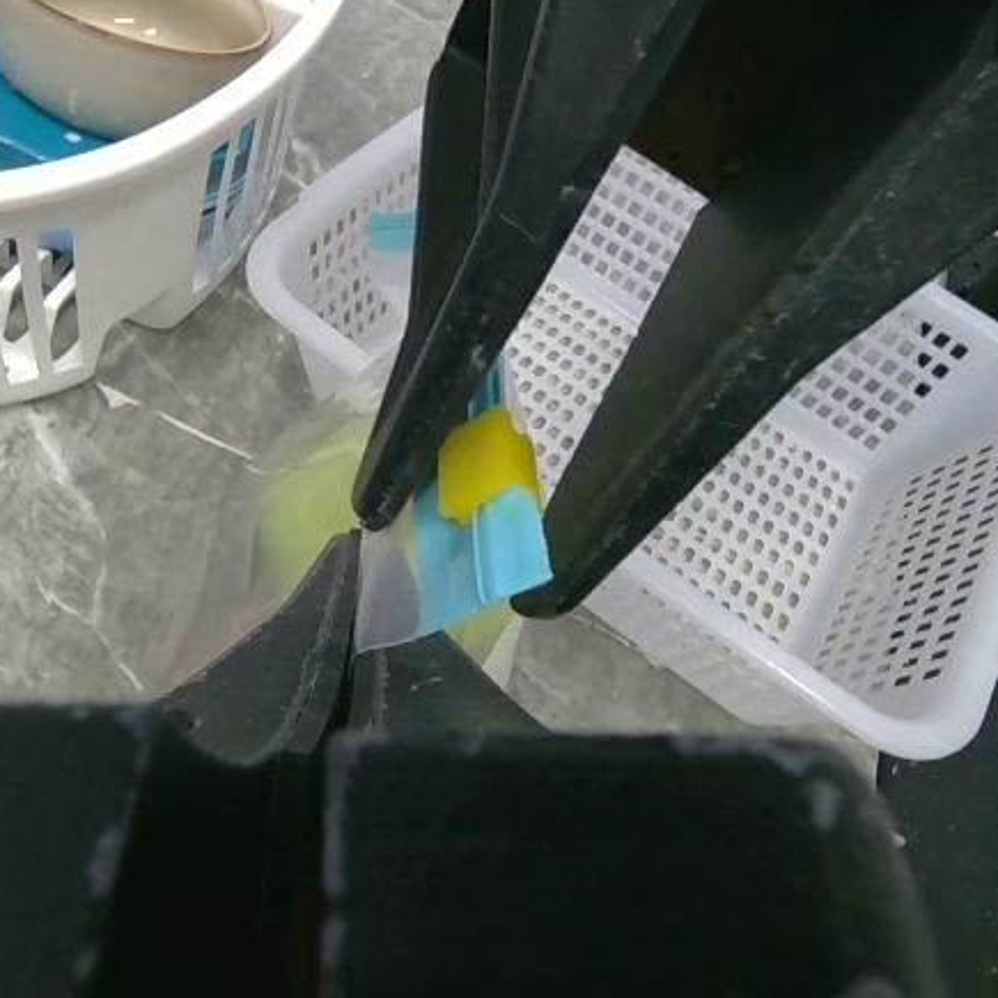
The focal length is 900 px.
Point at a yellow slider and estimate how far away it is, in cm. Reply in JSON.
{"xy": [487, 457], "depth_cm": 10.4}
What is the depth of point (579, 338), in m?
0.538
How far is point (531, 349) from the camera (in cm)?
52.7
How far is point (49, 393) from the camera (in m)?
0.438
